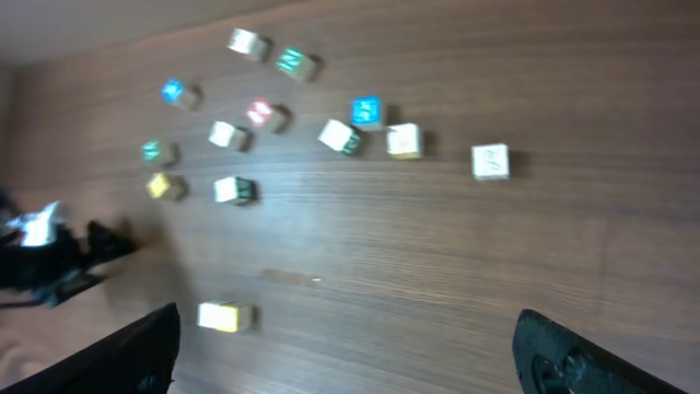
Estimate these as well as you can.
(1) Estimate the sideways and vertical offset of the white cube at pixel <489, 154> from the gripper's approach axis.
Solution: right: 0.137 m, down: 0.035 m
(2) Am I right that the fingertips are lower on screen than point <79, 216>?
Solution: yep
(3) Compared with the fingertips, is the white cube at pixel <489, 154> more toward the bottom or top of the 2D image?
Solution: top
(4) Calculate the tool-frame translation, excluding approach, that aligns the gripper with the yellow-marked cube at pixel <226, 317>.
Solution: left: 0.152 m, down: 0.252 m
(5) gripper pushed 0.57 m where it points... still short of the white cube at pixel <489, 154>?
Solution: nope
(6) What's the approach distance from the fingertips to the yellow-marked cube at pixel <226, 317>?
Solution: 0.267 m
